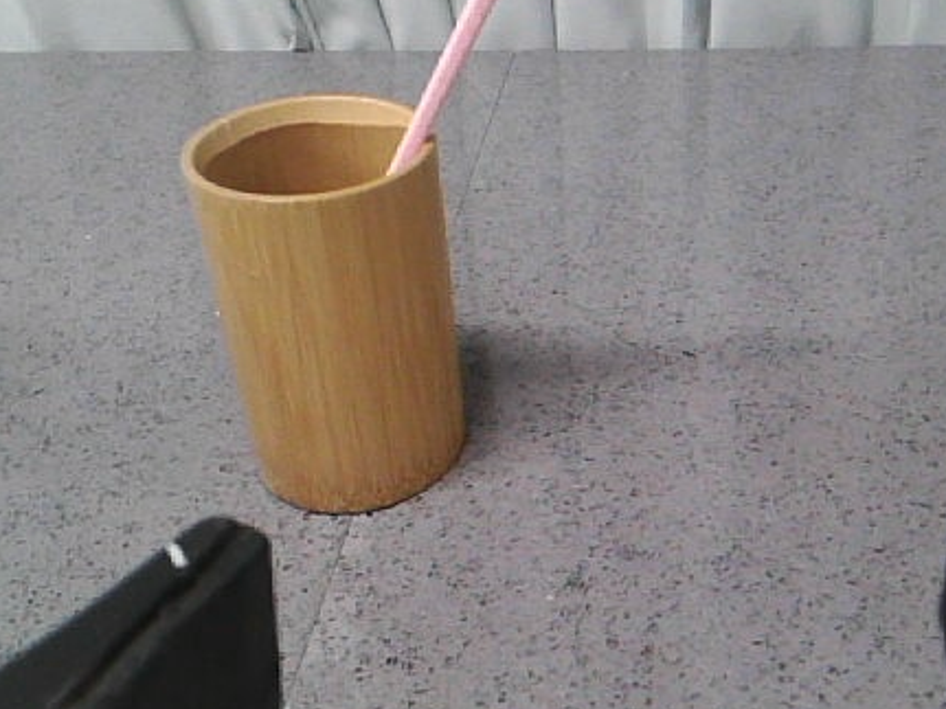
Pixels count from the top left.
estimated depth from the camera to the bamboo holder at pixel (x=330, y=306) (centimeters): 35
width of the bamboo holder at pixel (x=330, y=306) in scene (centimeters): 8
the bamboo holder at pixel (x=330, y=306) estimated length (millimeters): 151
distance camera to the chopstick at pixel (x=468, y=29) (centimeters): 34
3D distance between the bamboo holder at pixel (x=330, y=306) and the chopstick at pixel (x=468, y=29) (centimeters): 10
